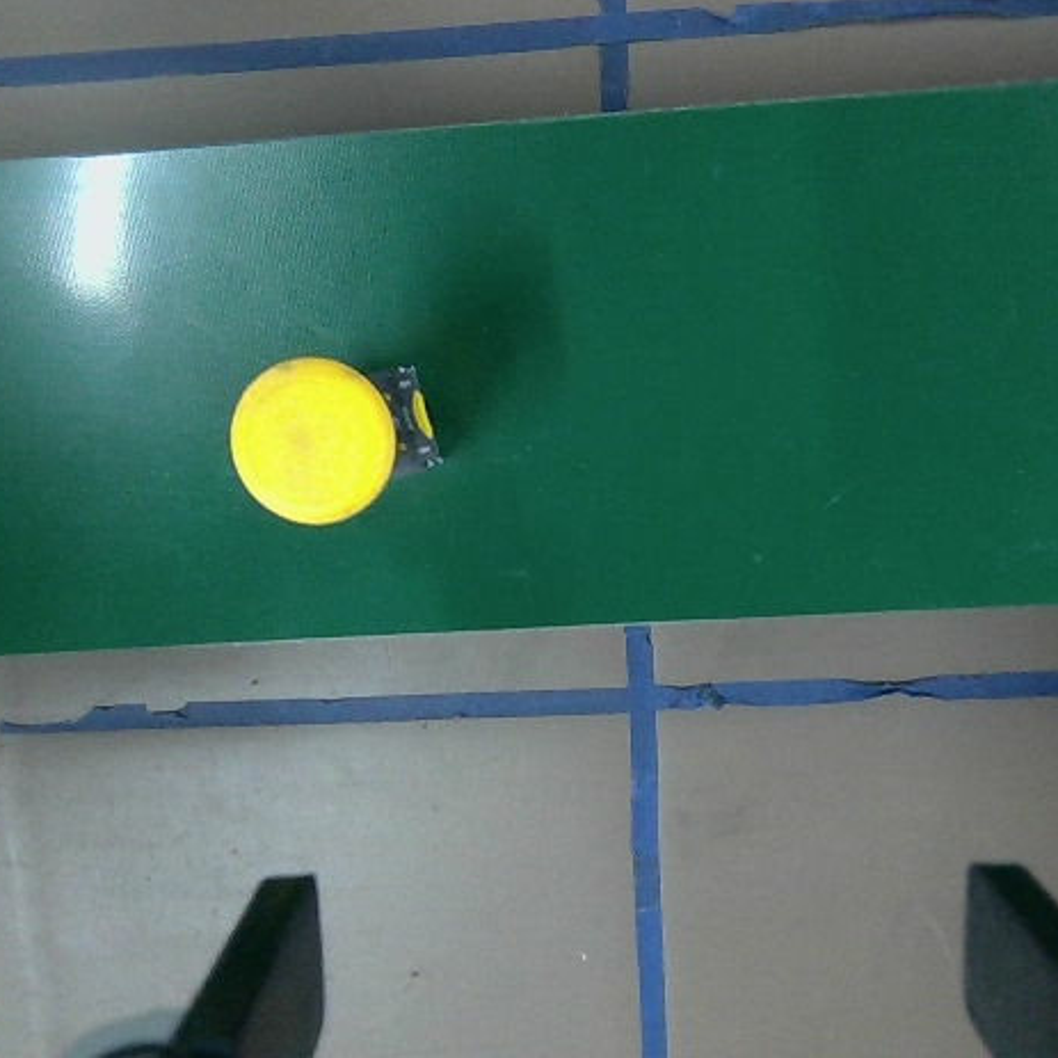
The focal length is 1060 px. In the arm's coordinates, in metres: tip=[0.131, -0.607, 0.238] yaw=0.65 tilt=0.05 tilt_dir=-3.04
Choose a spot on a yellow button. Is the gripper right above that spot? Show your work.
Yellow button: at (311, 435)
Where the gripper would land: (621, 610)
Offset right in the image ~ -0.074 m
Offset up in the image ~ 0.069 m
Image right, in the arm's axes = (cos(yaw), sin(yaw)) = (cos(0.65), sin(0.65)) = (0.796, 0.605)
Image up, in the arm's axes = (-sin(yaw), cos(yaw)) = (-0.605, 0.796)
Move = offset right * image right + offset up * image up = -0.074 * (0.796, 0.605) + 0.069 * (-0.605, 0.796) = (-0.101, 0.010) m
Target = tip + move = (0.131, -0.607) + (-0.101, 0.010) = (0.030, -0.597) m
Length of the move = sqrt((-0.101)**2 + 0.010**2) = 0.101 m
Lined up (within 0.02 m)? 0.101 >= 0.02, so no
